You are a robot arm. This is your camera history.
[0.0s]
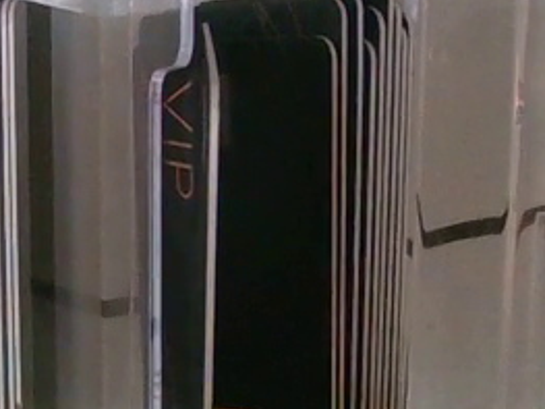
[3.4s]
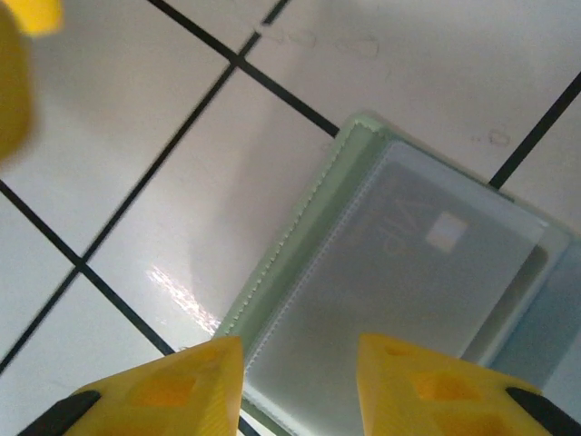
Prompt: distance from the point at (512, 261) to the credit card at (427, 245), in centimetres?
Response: 2.4 cm.

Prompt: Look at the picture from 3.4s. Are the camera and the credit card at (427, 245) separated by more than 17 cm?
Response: No.

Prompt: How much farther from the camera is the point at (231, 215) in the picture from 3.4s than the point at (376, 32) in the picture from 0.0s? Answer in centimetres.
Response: 3.1 cm.

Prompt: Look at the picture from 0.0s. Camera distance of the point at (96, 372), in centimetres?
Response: 17.3 cm.

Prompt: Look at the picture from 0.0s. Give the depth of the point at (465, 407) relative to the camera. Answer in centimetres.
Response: 20.2 cm.

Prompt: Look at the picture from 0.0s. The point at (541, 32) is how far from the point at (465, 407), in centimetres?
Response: 8.9 cm.

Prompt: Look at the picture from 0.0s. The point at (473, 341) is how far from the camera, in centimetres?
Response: 19.9 cm.

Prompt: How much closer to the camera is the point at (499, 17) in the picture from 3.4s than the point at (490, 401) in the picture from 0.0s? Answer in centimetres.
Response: 8.4 cm.

